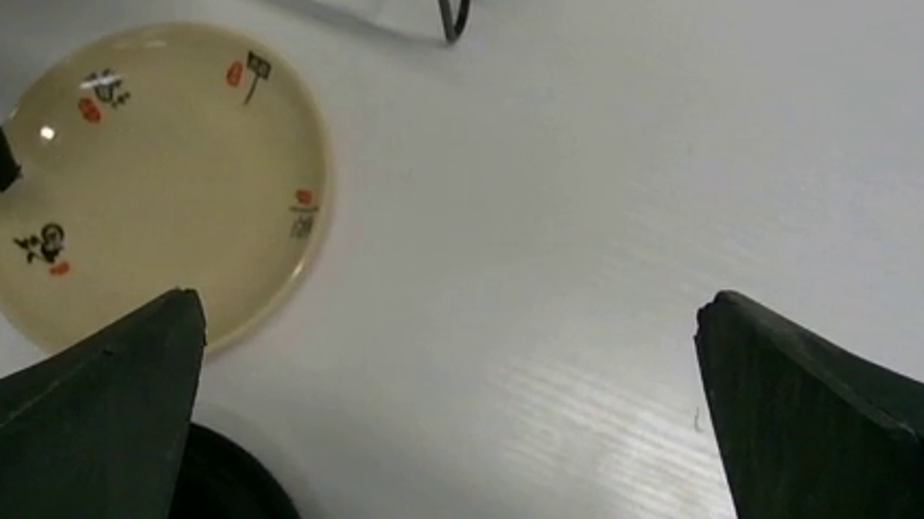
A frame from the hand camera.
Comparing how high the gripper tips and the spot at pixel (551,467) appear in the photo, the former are higher.
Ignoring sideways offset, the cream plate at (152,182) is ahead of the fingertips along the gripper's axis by 15.9 cm.
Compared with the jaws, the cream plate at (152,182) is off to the left.
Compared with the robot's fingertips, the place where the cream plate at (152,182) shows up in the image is higher.
